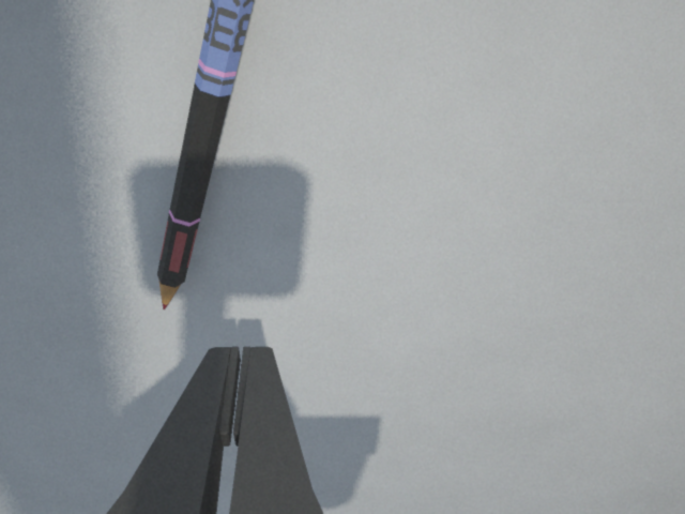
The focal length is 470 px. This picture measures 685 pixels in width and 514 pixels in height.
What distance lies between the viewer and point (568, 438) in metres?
0.23

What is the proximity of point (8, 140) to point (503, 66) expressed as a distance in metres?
0.14

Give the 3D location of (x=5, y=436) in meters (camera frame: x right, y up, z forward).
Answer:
(-0.168, -0.090, 0.220)

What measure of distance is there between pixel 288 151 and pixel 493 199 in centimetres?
6.6

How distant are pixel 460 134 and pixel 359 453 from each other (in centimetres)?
16.6

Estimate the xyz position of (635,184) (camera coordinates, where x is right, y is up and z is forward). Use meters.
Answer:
(0.088, 0.022, 0.152)

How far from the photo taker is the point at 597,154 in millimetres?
145

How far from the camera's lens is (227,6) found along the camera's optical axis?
107 millimetres

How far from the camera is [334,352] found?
192 millimetres

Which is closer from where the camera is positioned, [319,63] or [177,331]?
[319,63]

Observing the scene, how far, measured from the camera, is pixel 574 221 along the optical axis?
159 mm

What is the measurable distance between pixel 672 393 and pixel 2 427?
30.6 cm

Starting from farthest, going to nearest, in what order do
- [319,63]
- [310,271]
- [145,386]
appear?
[145,386]
[310,271]
[319,63]

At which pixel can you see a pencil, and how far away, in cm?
(201,137), 12.6 cm

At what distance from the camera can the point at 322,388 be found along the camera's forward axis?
0.20 meters

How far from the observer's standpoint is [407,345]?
191mm

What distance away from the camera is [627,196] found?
15.4 cm
